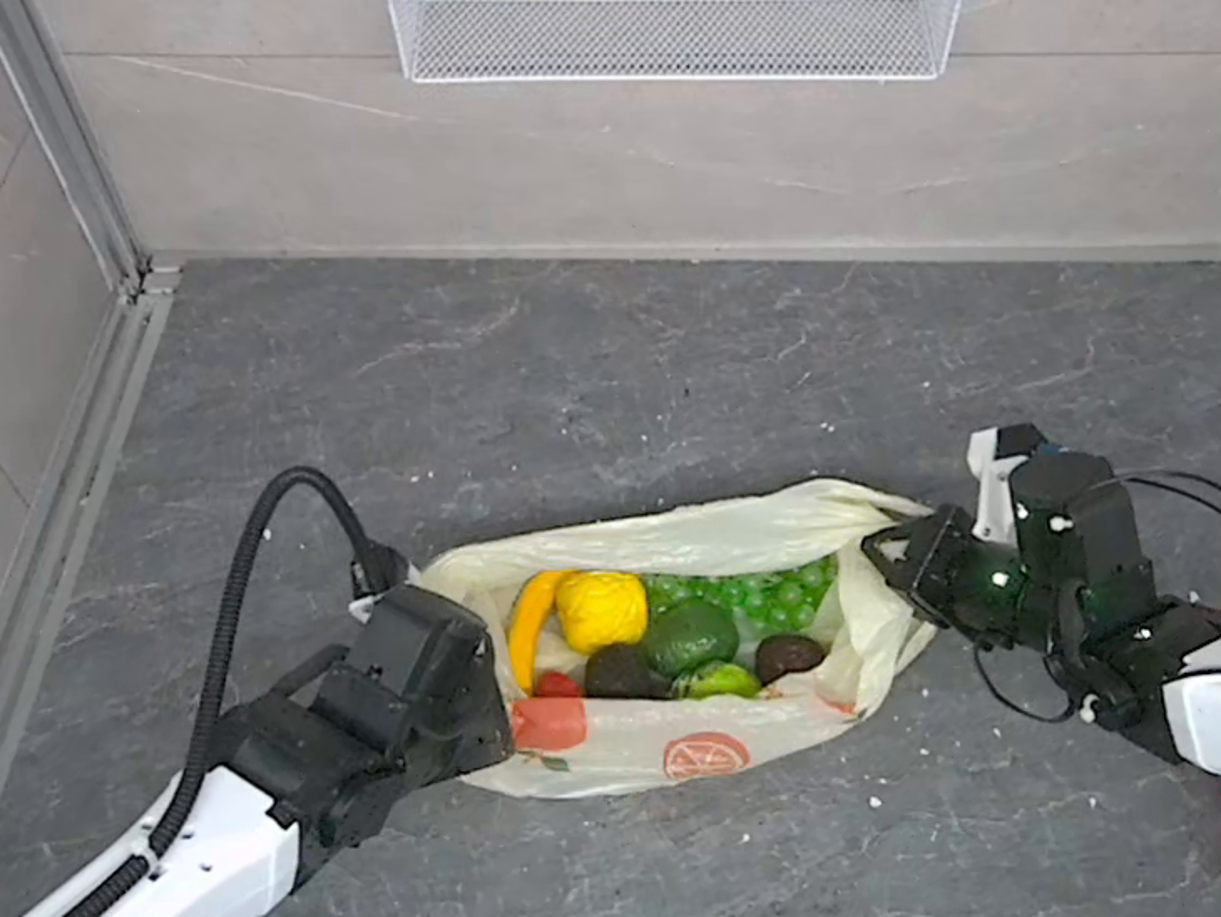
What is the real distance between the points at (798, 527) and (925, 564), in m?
0.12
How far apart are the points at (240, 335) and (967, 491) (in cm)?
69.2
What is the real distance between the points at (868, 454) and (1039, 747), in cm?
28.4
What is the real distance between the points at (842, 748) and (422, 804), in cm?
31.2
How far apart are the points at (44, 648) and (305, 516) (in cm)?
22.4
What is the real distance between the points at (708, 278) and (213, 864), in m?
0.80
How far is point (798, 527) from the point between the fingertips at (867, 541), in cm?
5.6
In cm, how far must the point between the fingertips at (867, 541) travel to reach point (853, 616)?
6.9
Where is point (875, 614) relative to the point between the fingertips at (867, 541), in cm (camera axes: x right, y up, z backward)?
-0.4, -4.2, 5.4
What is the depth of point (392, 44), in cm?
93.2
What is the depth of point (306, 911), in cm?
83.7
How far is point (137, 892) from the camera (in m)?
0.50
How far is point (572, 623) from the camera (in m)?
0.93
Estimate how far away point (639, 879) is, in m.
0.85
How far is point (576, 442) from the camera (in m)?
1.09
